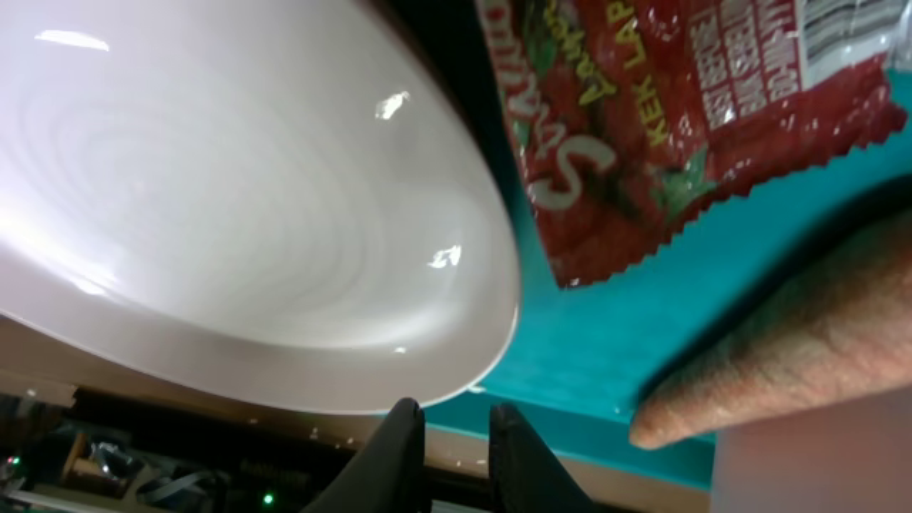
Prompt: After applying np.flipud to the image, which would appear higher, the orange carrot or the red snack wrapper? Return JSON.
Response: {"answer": "the orange carrot"}

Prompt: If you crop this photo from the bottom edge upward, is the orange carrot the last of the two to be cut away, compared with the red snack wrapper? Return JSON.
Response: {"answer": "no"}

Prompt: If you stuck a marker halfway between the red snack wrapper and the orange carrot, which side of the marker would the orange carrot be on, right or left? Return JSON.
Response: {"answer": "right"}

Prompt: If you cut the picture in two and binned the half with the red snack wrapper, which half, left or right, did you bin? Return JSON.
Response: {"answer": "right"}

